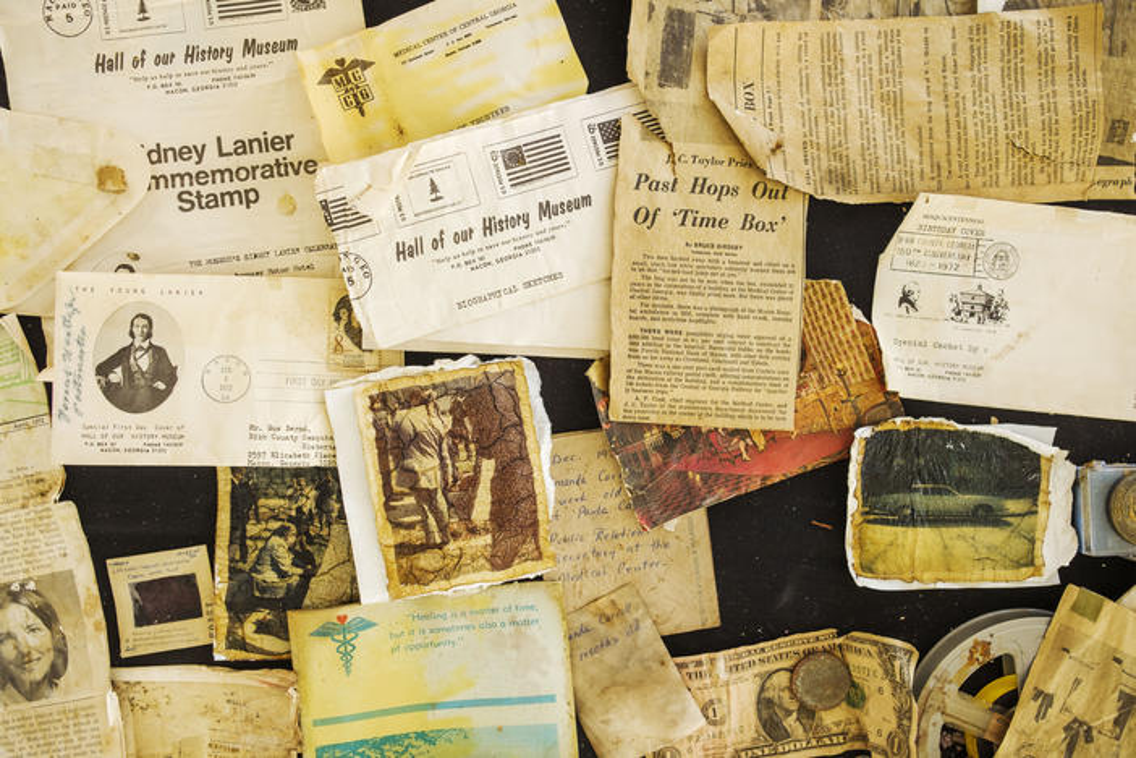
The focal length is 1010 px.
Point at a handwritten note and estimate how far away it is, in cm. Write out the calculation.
Position in the image: (622, 541)
Edges: (552, 439), (709, 627)
Size in the image = √((709 − 552)² + (627 − 439)²) = 245 px
Real size ≈ 12.6 cm
Depth = focal length × real size ÷ size in the image = 1010 × 12.6 ÷ 245 = 51.9 cm
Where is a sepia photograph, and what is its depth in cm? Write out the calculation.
Position in the image: (455, 476)
Edges: (442, 371), (470, 582)
Size in the image = √((470 − 442)² + (582 − 371)²) = 213 px
Real size ≈ 10.6 cm
Depth = focal length × real size ÷ size in the image = 1010 × 10.6 ÷ 213 = 50.3 cm
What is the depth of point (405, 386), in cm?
50.3
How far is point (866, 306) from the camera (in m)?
0.52
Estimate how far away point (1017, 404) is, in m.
0.52
